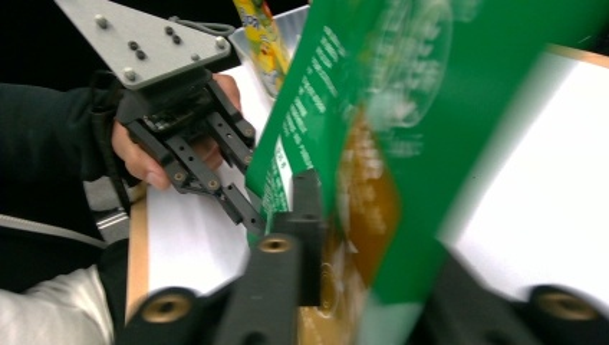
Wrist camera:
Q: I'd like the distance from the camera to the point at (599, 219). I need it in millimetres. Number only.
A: 215
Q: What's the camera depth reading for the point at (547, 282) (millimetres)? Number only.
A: 192
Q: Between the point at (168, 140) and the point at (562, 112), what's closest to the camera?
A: point at (168, 140)
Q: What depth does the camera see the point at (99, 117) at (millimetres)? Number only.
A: 255
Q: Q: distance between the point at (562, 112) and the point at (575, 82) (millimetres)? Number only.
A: 63
